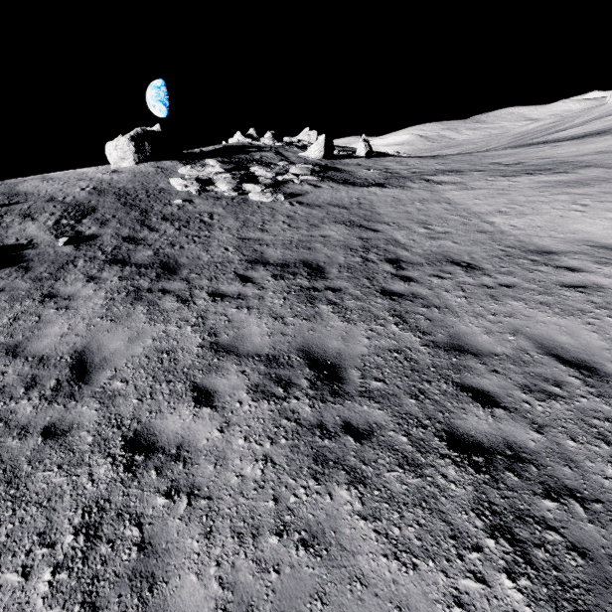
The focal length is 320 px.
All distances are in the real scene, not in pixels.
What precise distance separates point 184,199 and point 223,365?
12733 mm

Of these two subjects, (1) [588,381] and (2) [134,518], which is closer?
(2) [134,518]

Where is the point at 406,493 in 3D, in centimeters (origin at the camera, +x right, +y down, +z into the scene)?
(111, 205, 351)

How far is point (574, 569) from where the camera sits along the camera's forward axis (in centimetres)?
289

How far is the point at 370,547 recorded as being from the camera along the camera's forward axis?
3.07 meters

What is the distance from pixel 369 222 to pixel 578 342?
27.8 feet

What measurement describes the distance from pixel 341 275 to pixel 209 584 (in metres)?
6.82

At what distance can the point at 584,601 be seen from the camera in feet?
8.85

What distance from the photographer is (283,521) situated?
10.8ft

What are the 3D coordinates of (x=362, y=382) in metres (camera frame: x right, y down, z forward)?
(0.89, 1.21, 5.09)

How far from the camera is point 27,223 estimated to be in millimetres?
12125

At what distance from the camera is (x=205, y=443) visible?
4129 millimetres

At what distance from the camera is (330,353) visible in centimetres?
574

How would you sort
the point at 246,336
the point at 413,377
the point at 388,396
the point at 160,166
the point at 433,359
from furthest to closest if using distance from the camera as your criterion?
1. the point at 160,166
2. the point at 246,336
3. the point at 433,359
4. the point at 413,377
5. the point at 388,396

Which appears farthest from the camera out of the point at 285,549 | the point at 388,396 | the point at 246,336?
the point at 246,336

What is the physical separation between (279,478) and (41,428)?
3.48 m

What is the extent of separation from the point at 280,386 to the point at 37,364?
4461 millimetres

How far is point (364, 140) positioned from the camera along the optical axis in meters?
35.7

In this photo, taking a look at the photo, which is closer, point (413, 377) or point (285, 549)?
point (285, 549)

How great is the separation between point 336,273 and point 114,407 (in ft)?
19.3

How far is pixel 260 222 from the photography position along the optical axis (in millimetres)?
12837

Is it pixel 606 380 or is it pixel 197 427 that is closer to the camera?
pixel 197 427

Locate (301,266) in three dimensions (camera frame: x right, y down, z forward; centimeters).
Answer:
(-13, -113, 908)
